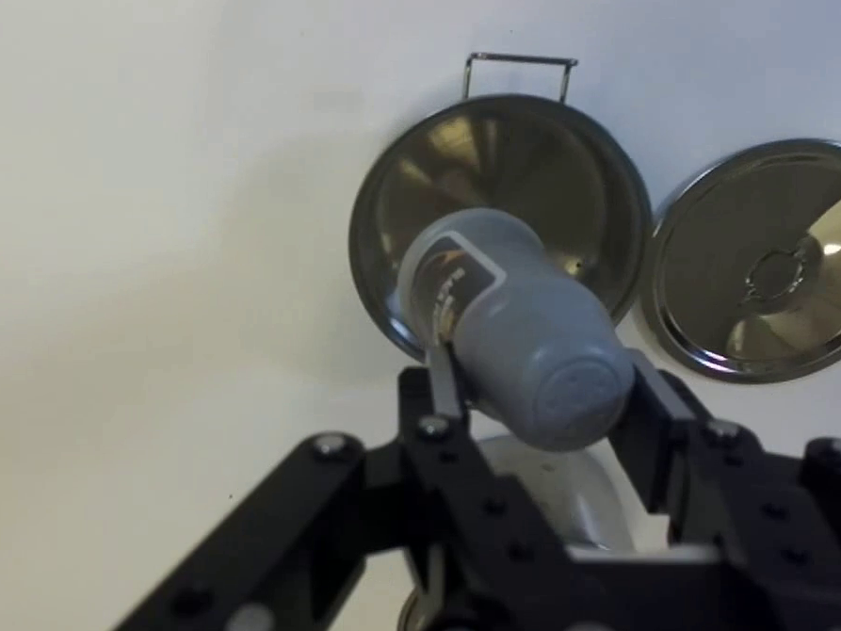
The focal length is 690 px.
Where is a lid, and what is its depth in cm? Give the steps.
Pixel: (783, 253)
Opposite edges: (755, 381), (809, 140)
Size in the image = √((809 − 755)² + (381 − 140)²) = 247 px
Physical size ≈ 9.7 cm
Distance = focal length × physical size ÷ size in the image = 690 × 9.7 ÷ 247 = 27.1 cm
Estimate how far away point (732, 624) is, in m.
0.086
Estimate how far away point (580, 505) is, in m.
0.276
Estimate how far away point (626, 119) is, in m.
0.249
